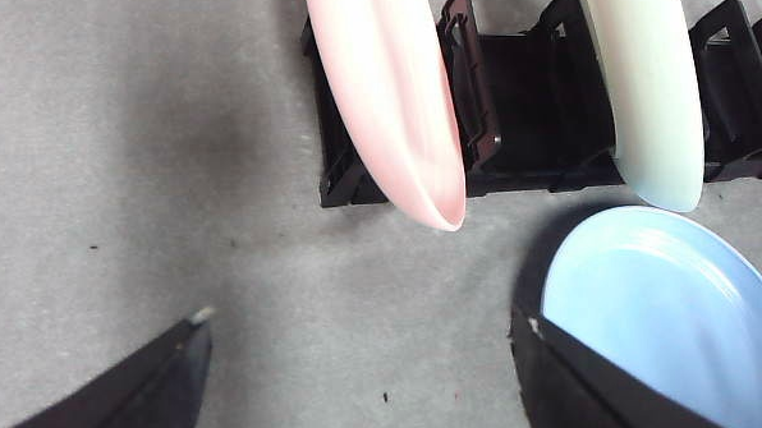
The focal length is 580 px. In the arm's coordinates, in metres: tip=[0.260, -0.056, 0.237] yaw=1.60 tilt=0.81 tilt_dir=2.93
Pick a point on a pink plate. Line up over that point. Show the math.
Pink plate: at (371, 18)
Where the gripper would land: (272, 400)
Error right in the picture ≈ 0.017 m
Error up in the picture ≈ 0.131 m
Picture right, in the arm's axes = (cos(yaw), sin(yaw)) = (cos(1.60), sin(1.60)) = (-0.029, 1.000)
Picture up, in the arm's axes = (-sin(yaw), cos(yaw)) = (-1.000, -0.029)
Move = error right × picture right + error up × picture up = 0.017 × (-0.029, 1.000) + 0.131 × (-1.000, -0.029) = (-0.131, 0.013) m
Goal = tip + move = (0.260, -0.056) + (-0.131, 0.013) = (0.129, -0.043) m
Length of the move = √((-0.131)² + 0.013²) = 0.132 m
Lined up already (within 0.02 m)? 0.132 ≥ 0.02, so no
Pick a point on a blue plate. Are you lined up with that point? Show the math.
Blue plate: at (647, 286)
Where the gripper would land: (272, 400)
Error right in the picture ≈ 0.245 m
Error up in the picture ≈ 0.074 m
Picture right, in the arm's axes = (cos(yaw), sin(yaw)) = (cos(1.60), sin(1.60)) = (-0.029, 1.000)
Picture up, in the arm's axes = (-sin(yaw), cos(yaw)) = (-1.000, -0.029)
Move = error right × picture right + error up × picture up = 0.245 × (-0.029, 1.000) + 0.074 × (-1.000, -0.029) = (-0.081, 0.243) m
Goal = tip + move = (0.260, -0.056) + (-0.081, 0.243) = (0.179, 0.187) m
Length of the move = √((-0.081)² + 0.243²) = 0.256 m
Lined up (within 0.02 m)? 0.256 ≥ 0.02, so no
